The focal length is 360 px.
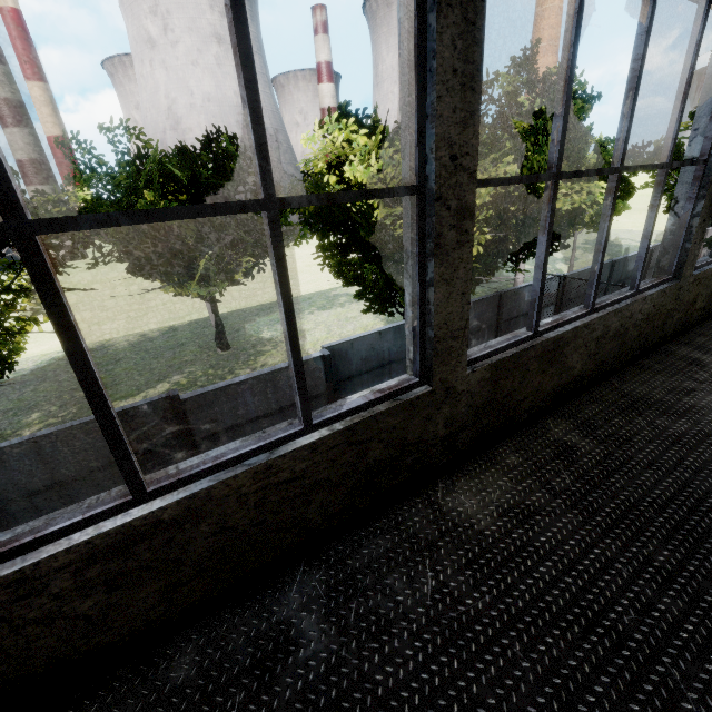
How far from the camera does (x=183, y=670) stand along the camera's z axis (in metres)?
1.92

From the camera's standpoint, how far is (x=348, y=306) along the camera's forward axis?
2303cm

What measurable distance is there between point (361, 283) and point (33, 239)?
1139 centimetres

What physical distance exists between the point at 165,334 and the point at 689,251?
2262cm

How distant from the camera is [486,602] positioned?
2.10 meters

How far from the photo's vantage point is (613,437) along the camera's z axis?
10.8ft

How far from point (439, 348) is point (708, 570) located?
2.08 metres

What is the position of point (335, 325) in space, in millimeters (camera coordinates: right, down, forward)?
(-1154, -1715, 19953)

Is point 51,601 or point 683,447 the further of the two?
point 683,447

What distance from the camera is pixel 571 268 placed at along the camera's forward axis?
79.5ft

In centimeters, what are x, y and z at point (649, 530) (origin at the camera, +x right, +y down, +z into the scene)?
(200, 119, 243)

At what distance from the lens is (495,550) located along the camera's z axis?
7.84ft

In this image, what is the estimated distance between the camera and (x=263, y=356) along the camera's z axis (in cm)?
1684

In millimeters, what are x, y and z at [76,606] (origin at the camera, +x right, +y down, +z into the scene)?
(-1343, 1204, 1709)

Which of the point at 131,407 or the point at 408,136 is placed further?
the point at 131,407

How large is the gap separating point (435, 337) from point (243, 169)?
1561 centimetres

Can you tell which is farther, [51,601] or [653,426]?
[653,426]

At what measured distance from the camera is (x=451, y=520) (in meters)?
2.63

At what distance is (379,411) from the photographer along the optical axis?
7.80ft

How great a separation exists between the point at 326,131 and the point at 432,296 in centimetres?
855

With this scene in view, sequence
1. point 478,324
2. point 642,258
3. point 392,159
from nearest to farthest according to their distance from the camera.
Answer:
point 642,258 < point 392,159 < point 478,324

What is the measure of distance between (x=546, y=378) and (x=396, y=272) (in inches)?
267

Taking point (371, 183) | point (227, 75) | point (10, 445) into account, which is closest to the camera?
point (10, 445)
